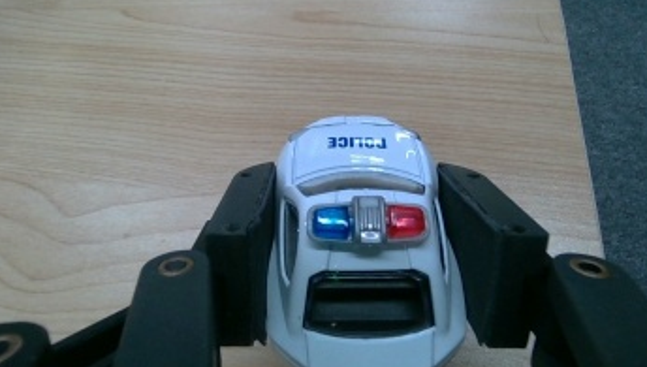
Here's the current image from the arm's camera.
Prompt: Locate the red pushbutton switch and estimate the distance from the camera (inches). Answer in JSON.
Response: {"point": null, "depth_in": null}

Prompt: Point to the toy car. Answer in JSON.
Response: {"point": [360, 238]}

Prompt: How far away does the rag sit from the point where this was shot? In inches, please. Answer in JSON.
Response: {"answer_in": null}

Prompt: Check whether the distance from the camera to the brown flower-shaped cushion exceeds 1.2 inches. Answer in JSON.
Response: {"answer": null}

